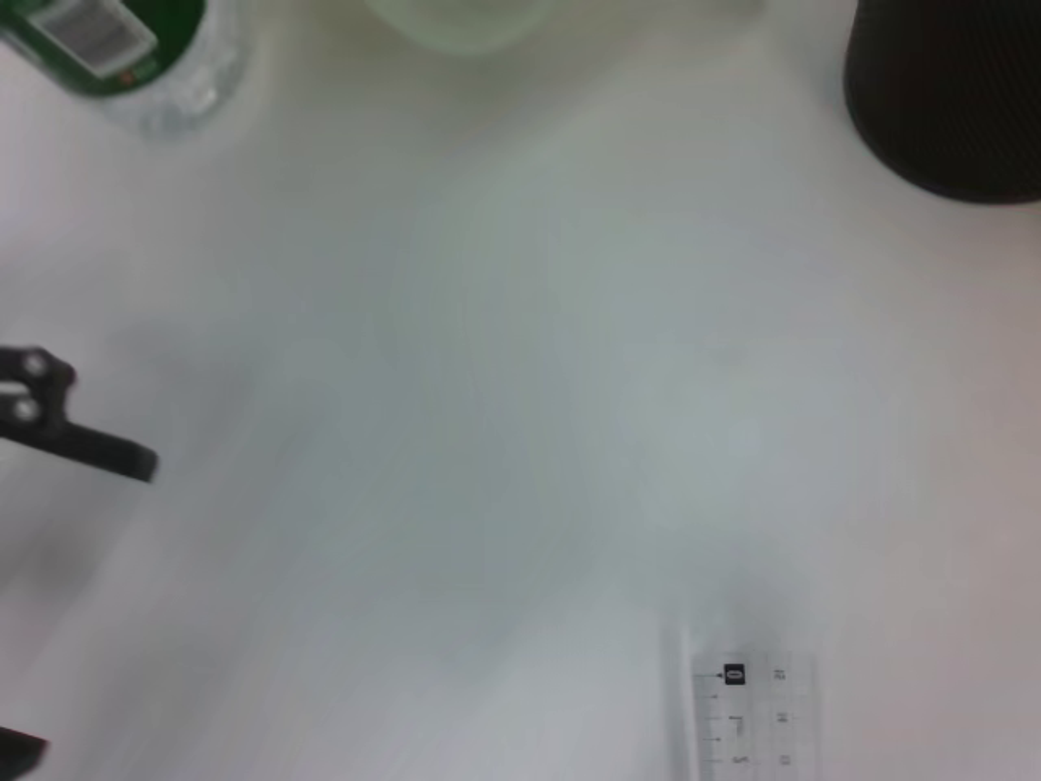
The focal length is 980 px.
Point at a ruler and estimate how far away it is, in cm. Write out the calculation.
Location: (750, 700)
Edges: (687, 716), (815, 716)
Apparent size = 815 - 687 = 128 px
Actual size ≈ 3.2 cm
Depth = focal length · actual size / apparent size = 980 · 3.2 / 128 = 24.5 cm
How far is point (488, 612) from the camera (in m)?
0.272
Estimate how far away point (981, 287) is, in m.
0.265
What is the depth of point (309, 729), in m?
0.275
